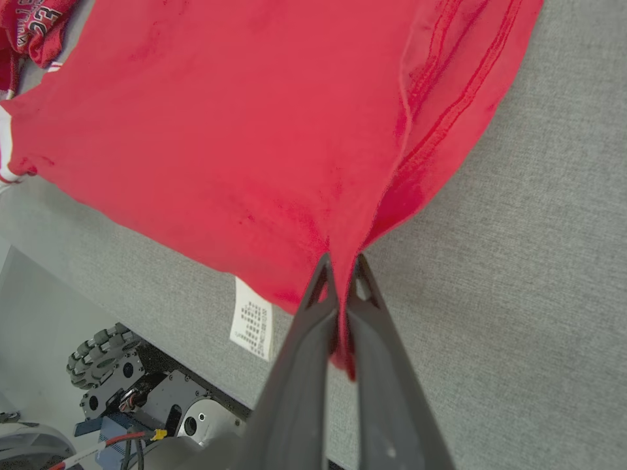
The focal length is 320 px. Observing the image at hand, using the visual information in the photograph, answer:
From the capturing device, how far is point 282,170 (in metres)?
0.182

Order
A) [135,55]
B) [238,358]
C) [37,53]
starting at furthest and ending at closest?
[37,53]
[135,55]
[238,358]

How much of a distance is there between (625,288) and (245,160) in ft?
0.687

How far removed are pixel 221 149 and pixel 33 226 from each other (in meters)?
0.270

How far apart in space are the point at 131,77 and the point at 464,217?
267 mm

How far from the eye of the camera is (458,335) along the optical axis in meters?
0.169

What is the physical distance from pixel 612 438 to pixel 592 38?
204mm

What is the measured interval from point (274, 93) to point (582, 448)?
250 mm

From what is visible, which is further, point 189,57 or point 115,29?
point 115,29

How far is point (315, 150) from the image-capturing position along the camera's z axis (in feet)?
0.578

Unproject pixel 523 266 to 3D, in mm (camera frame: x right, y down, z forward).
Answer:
(110, 16, 162)

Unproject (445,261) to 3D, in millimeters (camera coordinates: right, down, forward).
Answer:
(74, 15, 176)

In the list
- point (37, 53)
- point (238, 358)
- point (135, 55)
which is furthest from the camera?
point (37, 53)

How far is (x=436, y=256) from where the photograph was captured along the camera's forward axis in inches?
6.99

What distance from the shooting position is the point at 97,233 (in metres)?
0.291

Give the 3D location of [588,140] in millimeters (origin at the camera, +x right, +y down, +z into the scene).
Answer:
(143, -50, 157)

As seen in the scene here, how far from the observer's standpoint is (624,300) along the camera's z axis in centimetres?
14.4

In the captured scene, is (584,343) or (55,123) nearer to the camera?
(584,343)

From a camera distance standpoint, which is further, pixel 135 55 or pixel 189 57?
pixel 135 55

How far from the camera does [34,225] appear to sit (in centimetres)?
33.4

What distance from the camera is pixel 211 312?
23.5 cm

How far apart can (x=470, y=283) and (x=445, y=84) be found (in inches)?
4.09

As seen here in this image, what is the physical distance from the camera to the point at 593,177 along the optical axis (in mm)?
154
